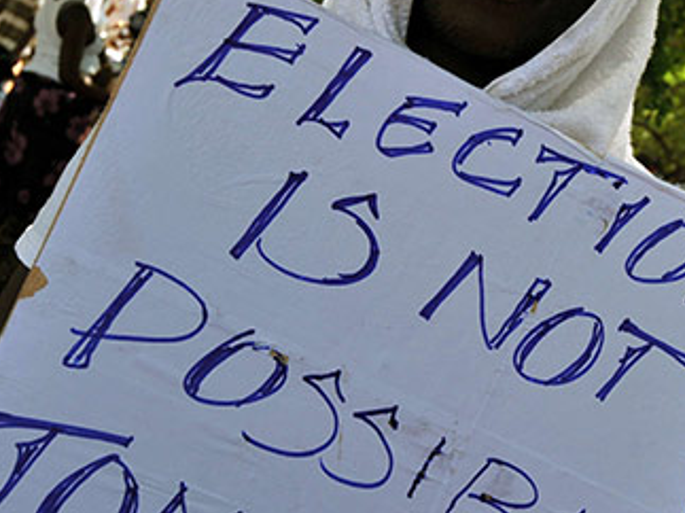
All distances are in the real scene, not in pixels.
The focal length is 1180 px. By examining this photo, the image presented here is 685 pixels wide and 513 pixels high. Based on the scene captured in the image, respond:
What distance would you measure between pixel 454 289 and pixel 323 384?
0.17m

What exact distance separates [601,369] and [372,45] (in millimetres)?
423

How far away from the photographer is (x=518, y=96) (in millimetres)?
1337

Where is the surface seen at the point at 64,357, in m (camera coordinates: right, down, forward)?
(-0.26, 0.10, 1.16)

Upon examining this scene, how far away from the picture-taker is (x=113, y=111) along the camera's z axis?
3.81 feet

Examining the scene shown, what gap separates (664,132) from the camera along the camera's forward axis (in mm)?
15882

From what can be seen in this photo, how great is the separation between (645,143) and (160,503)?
57.3 ft

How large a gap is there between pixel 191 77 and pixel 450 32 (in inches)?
13.7

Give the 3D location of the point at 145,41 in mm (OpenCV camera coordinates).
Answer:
(-190, -209, 1167)

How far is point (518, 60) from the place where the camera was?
4.53 feet

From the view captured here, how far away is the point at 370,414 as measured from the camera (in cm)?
121

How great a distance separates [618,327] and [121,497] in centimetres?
54

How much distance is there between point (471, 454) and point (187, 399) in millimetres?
298

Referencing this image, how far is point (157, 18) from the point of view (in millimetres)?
1173

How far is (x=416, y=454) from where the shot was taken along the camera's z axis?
4.00 ft

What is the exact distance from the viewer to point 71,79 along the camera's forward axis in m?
6.85

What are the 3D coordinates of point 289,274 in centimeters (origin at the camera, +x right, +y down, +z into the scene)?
(-5, 2, 121)

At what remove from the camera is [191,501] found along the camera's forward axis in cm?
119
